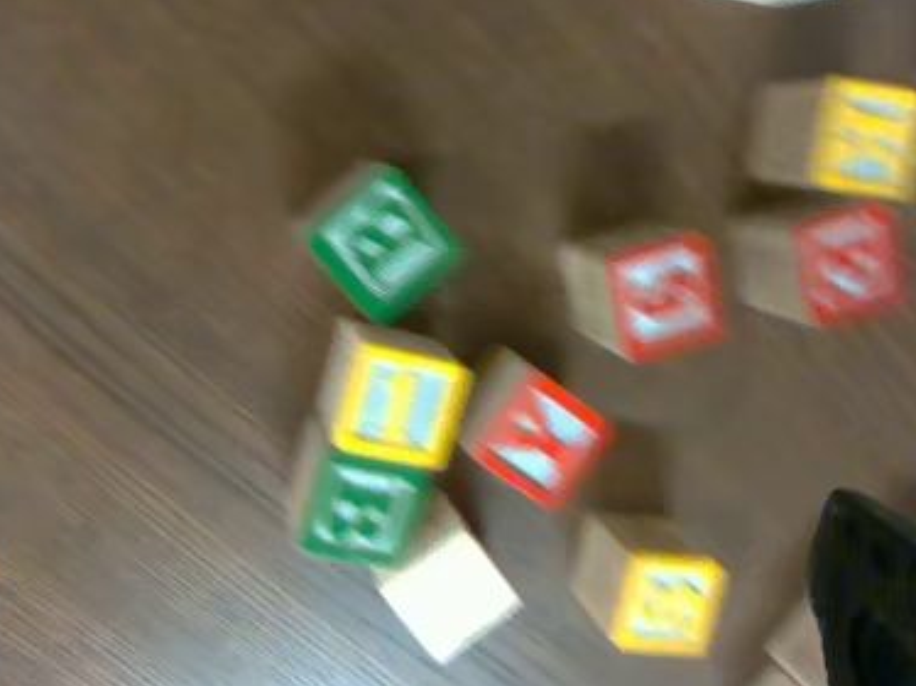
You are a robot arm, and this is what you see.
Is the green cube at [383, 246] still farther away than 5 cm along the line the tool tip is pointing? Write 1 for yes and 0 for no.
1
